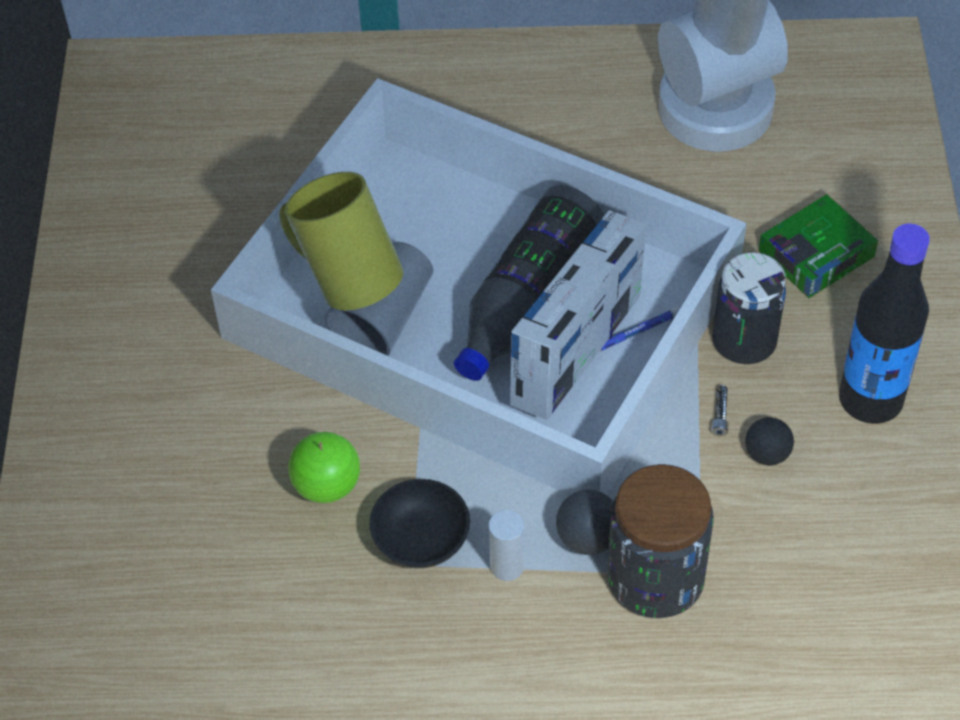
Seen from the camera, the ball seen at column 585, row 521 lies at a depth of 1.6 m.
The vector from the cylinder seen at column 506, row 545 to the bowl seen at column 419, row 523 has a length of 0.1 m.
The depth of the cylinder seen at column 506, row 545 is 1.6 m.
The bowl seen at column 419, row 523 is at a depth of 1.7 m.
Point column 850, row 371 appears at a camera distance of 1.7 m.
